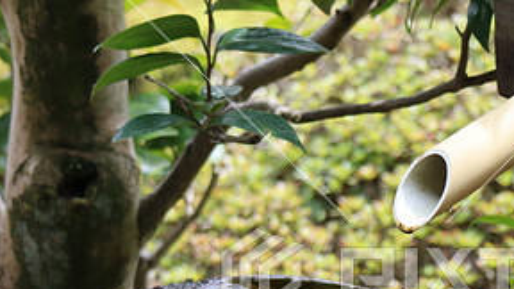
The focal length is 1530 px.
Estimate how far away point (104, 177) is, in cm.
147.9
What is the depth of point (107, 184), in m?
1.482
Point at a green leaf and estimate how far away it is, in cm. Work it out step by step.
Pixel: (268, 41)
Opposite edges: (220, 38), (327, 50)
Span in pixels = sqrt((327 - 220)^2 + (50 - 38)^2) = 108 px
True span ≈ 9.0 cm
Depth = focal length * true span / span in pixels = 1530 * 9.0 / 108 = 127.5 cm
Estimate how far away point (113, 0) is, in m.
1.456
